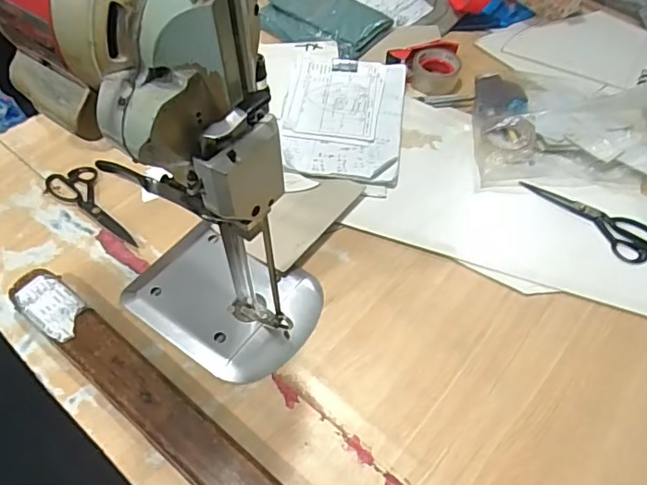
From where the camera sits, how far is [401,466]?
0.630 metres

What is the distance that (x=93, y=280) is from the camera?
779 millimetres

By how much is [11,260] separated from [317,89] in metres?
0.588

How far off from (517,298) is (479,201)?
0.180m

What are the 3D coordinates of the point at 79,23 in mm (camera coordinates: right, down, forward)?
(-167, -150, 366)

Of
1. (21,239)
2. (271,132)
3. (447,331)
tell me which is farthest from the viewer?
(21,239)

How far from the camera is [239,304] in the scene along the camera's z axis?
28.90 inches

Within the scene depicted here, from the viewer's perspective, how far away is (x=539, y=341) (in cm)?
72.2

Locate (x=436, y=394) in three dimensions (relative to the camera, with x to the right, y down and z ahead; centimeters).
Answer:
(14.3, 19.3, 67.7)

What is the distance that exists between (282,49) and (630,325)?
0.794 metres

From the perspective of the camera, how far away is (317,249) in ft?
2.651

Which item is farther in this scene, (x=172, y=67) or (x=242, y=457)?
(x=242, y=457)

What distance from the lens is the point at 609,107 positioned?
0.961 m

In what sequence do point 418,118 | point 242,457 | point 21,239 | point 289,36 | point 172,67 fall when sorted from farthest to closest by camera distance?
point 289,36, point 418,118, point 21,239, point 242,457, point 172,67

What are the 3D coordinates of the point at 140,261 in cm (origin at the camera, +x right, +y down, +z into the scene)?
(-27.4, 2.8, 79.9)

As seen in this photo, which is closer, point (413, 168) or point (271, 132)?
point (271, 132)

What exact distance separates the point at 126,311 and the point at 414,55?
704 mm

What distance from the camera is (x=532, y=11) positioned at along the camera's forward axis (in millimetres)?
1169

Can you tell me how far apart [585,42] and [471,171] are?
47.6 cm

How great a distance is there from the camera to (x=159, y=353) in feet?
2.346

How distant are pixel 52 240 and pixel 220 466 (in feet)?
1.520

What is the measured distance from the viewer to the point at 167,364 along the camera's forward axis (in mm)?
706

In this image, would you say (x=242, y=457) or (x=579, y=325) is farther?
(x=579, y=325)
